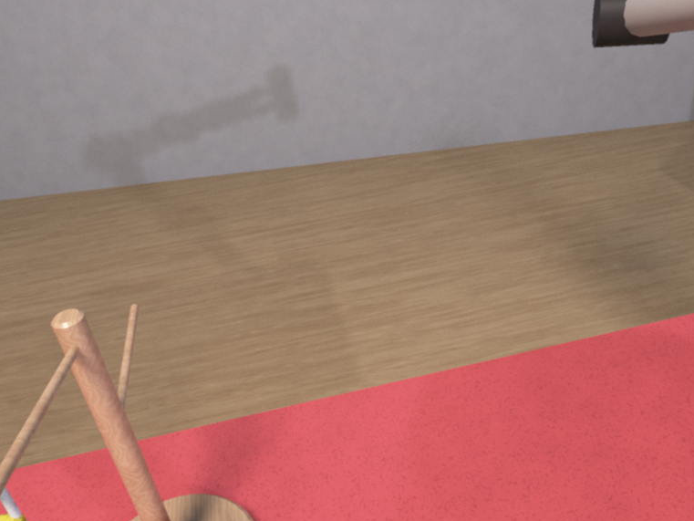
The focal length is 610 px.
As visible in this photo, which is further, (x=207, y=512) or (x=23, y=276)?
(x=23, y=276)

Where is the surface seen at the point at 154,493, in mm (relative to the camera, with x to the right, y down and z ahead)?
(-130, 157, 409)

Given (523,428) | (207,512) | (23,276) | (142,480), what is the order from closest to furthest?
(142,480)
(207,512)
(523,428)
(23,276)

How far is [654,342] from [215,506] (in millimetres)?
457

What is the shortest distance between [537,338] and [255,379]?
0.788m

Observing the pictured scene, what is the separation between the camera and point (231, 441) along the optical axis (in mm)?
572

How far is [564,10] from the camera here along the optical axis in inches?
103.33

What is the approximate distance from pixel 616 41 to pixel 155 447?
0.686m

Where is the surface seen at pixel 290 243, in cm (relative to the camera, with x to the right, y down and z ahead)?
(-21.4, -6.6, 230.4)

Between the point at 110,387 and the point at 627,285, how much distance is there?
1788mm

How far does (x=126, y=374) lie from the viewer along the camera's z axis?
1.376 ft

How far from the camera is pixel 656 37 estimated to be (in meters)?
0.715

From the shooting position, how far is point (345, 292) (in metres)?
1.980

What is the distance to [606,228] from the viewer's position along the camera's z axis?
2.141 m

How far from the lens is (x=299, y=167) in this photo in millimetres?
2937

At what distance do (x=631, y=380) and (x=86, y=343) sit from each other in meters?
0.489

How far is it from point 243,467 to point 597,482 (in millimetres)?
301

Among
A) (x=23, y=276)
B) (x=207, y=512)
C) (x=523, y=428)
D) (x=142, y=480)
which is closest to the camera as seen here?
(x=142, y=480)

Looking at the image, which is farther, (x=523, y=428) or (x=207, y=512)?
(x=523, y=428)

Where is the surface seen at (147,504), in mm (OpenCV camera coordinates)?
(-134, 163, 406)

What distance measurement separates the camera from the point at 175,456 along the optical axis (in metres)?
0.563

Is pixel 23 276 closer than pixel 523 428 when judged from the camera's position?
No

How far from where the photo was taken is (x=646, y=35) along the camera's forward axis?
2.302 ft
